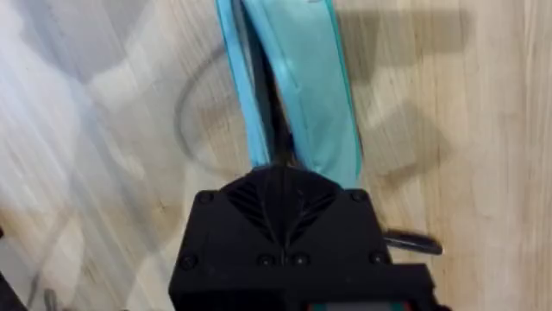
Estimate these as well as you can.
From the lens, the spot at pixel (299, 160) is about 20 cm away.
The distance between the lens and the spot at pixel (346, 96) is 23 cm.
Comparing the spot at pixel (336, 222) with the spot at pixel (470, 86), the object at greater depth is the spot at pixel (470, 86).
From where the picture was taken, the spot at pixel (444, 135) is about 28 cm away.
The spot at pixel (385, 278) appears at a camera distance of 10 cm.
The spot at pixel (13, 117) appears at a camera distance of 31 cm.
